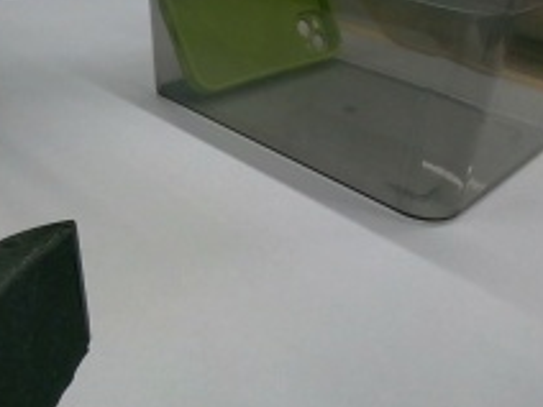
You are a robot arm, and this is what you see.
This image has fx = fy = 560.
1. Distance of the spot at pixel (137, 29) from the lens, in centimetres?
50.3 centimetres
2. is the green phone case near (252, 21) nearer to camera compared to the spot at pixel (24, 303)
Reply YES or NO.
NO
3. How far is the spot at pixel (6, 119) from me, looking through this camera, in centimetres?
33.3 centimetres
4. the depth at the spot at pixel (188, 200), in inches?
10.6 inches
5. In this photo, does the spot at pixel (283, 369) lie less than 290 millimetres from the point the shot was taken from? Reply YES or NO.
YES
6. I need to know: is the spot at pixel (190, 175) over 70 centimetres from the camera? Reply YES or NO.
NO
